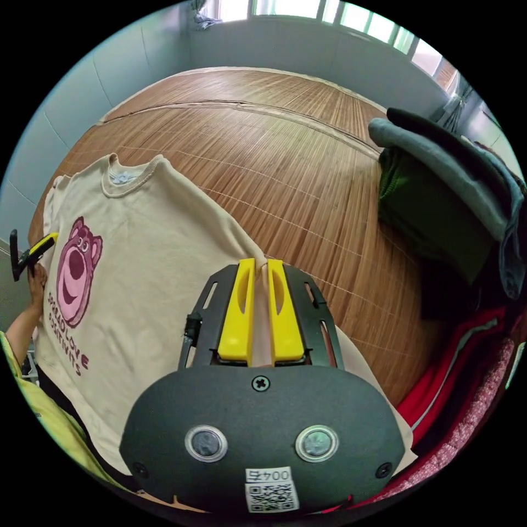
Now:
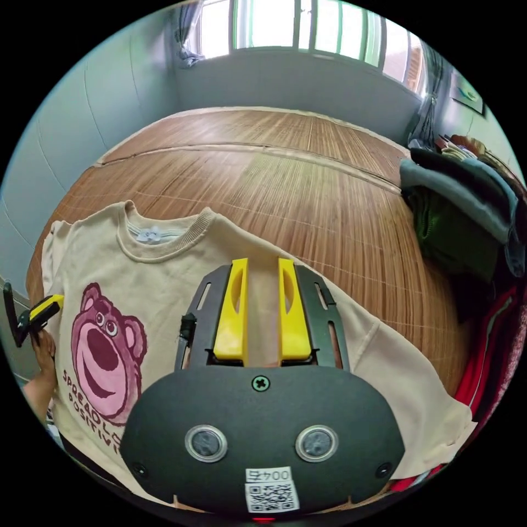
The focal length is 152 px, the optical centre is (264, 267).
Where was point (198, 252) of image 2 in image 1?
[145, 188]
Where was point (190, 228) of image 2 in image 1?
[144, 170]
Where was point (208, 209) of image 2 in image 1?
[159, 156]
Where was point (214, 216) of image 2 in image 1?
[162, 160]
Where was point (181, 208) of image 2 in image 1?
[147, 157]
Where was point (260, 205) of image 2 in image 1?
[204, 151]
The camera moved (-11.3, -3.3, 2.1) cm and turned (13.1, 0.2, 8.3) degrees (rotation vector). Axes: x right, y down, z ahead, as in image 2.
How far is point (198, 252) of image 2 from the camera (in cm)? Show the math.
In image 1: (145, 188)
Lens distortion: too large to triangulate
Depth by eye ≈ 16.6 cm
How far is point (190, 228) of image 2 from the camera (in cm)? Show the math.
In image 1: (144, 170)
Lens distortion: too large to triangulate
Depth by eye ≈ 17.2 cm
